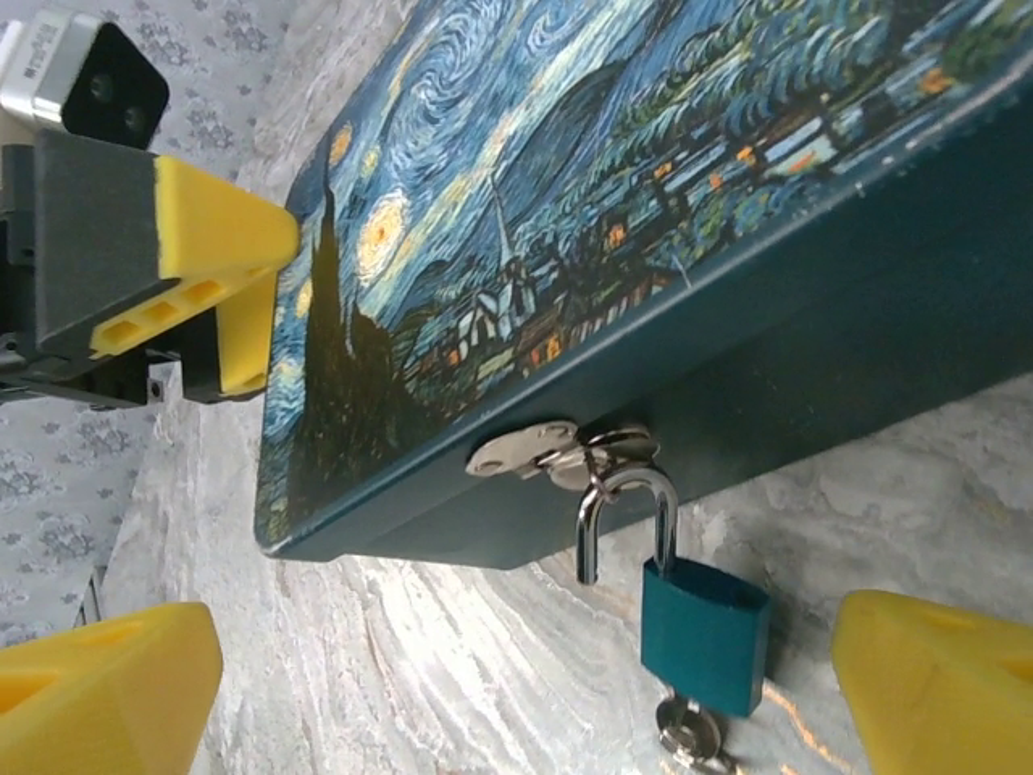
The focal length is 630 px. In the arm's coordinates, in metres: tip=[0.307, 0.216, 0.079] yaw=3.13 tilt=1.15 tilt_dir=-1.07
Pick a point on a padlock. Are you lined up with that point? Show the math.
Padlock: at (707, 632)
Spot straight below the gripper: (690, 642)
Error right in the picture ~ 0.003 m
Error up in the picture ~ 0.002 m
Picture right, in the arm's axes = (cos(yaw), sin(yaw)) = (cos(3.13), sin(3.13)) = (-1.000, 0.012)
Picture up, in the arm's axes = (-sin(yaw), cos(yaw)) = (-0.012, -1.000)
Move = error right * picture right + error up * picture up = 0.003 * (-1.000, 0.012) + 0.002 * (-0.012, -1.000) = (-0.003, -0.002) m
New position = tip + move = (0.307, 0.216) + (-0.003, -0.002) = (0.304, 0.214) m
Distance to move = sqrt((-0.003)**2 + (-0.002)**2) = 0.004 m
Lined up (within 0.02 m)? 0.004 < 0.02, so yes
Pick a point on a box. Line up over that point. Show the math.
Box: at (646, 178)
Spot straight below the gripper: (690, 642)
Error right in the picture ~ 0.038 m (measured parallel to the ground, though from here the point appears left of the landing spot)
Error up in the picture ~ 0.051 m
Picture right, in the arm's axes = (cos(yaw), sin(yaw)) = (cos(3.13), sin(3.13)) = (-1.000, 0.012)
Picture up, in the arm's axes = (-sin(yaw), cos(yaw)) = (-0.012, -1.000)
Move = error right * picture right + error up * picture up = 0.038 * (-1.000, 0.012) + 0.051 * (-0.012, -1.000) = (-0.039, -0.051) m
New position = tip + move = (0.307, 0.216) + (-0.039, -0.051) = (0.268, 0.165) m
Distance to move = sqrt((-0.039)**2 + (-0.051)**2) = 0.064 m
Lined up to begin with (within 0.02 m)? 0.064 >= 0.02, so no
